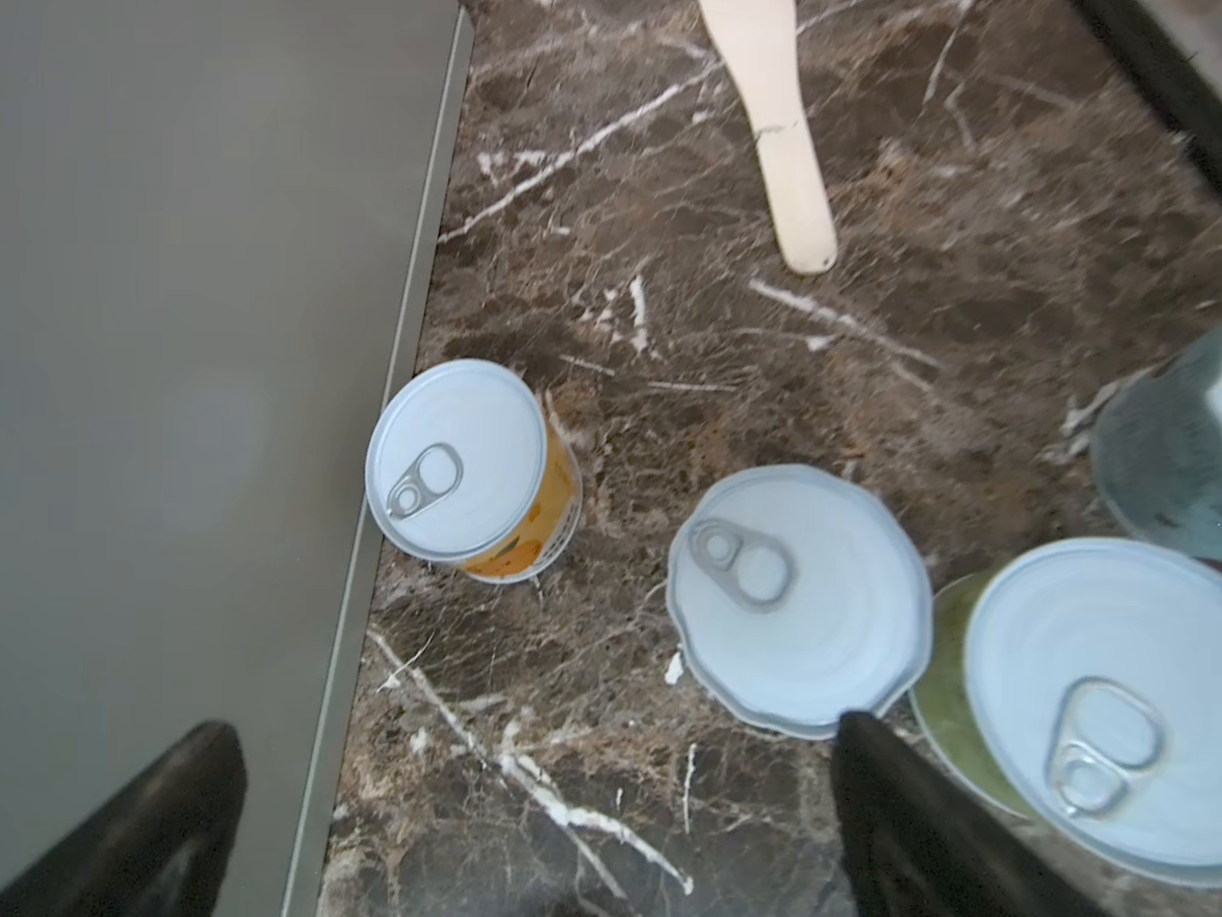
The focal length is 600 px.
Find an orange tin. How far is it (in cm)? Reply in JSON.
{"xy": [467, 470], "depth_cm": 23.3}
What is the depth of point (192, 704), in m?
0.20
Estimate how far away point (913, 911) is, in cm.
7.8
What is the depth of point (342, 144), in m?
0.28
